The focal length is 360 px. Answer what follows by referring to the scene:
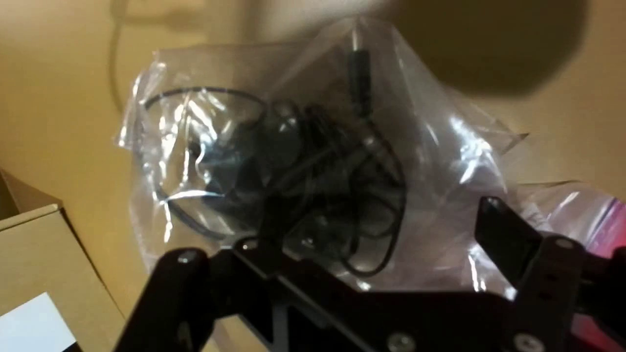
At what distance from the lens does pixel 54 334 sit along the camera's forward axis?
22.7 cm

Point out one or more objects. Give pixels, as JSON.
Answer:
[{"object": "pink-edged clear bag", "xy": [572, 210]}]

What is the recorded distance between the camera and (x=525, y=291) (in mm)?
88

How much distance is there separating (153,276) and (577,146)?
0.224m

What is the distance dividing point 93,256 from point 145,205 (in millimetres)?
69

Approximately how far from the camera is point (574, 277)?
93mm

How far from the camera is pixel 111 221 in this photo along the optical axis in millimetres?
271

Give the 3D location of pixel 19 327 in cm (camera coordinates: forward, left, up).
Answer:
(21.4, 17.7, -9.0)

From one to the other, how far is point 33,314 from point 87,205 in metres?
0.083

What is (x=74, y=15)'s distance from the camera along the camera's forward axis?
0.281 m

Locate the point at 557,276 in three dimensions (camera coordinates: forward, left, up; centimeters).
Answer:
(9.3, -6.3, -2.6)

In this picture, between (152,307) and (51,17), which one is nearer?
(152,307)

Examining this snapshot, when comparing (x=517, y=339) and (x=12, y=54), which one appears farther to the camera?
(x=12, y=54)

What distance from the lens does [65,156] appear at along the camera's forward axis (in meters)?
0.283

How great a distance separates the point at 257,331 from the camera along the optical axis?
0.107 metres

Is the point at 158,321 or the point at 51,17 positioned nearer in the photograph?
the point at 158,321

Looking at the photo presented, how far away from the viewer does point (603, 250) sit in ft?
0.578

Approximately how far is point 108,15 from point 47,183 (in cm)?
14.1
